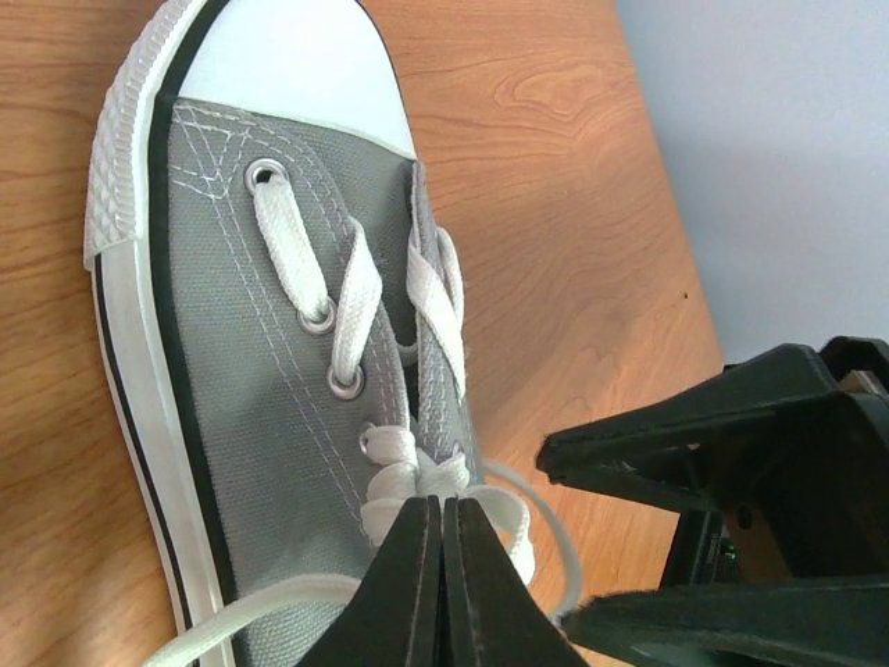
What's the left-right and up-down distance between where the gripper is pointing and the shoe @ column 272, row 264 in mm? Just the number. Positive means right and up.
[-39, +34]
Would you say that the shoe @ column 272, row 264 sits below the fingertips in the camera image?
no
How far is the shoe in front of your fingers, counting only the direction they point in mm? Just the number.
48
